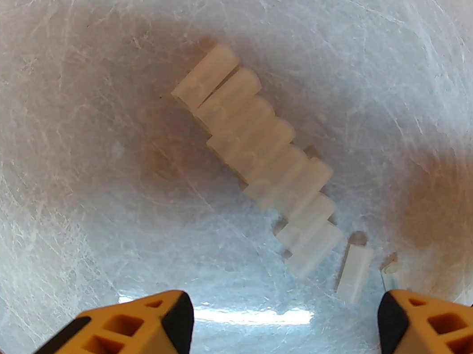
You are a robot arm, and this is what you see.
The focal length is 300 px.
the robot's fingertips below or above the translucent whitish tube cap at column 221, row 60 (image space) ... Below
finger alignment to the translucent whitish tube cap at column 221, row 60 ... Left by 0.02m / up by 0.06m
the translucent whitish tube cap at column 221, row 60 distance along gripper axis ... 0.09m
